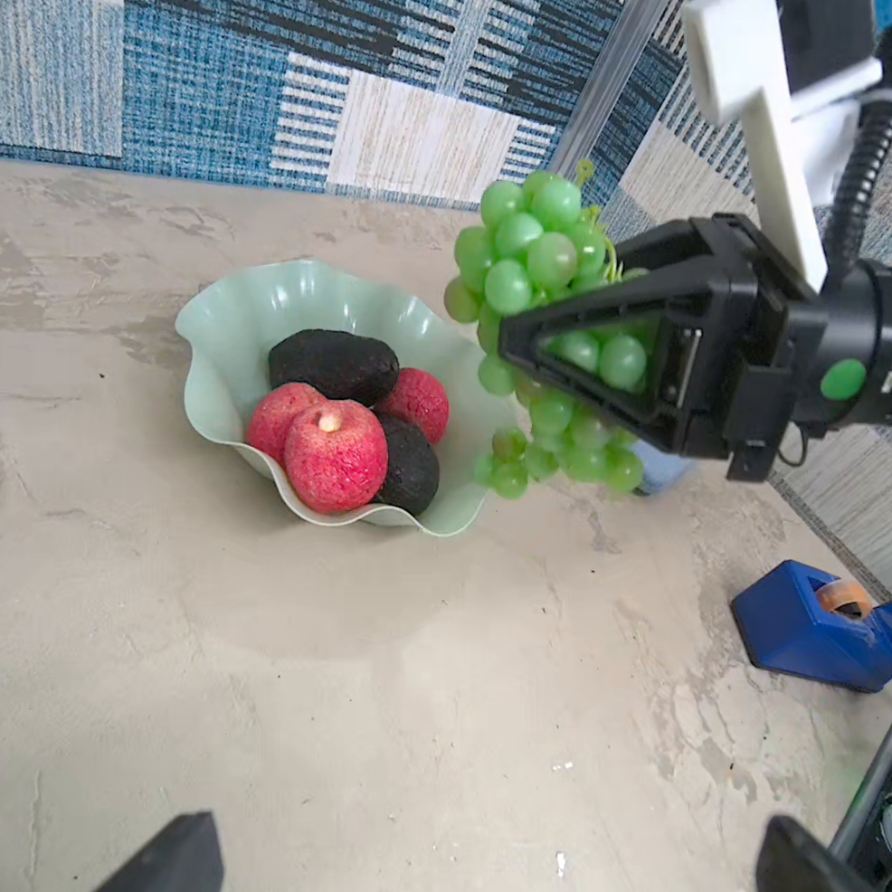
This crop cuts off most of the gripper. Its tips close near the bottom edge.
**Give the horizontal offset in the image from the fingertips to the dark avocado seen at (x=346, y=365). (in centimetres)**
8.5 centimetres to the left

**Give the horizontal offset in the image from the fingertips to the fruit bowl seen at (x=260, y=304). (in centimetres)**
14.7 centimetres to the left

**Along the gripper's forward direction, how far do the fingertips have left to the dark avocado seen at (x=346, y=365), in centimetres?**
32.7 centimetres

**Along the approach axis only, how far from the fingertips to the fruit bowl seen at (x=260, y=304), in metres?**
0.368 metres

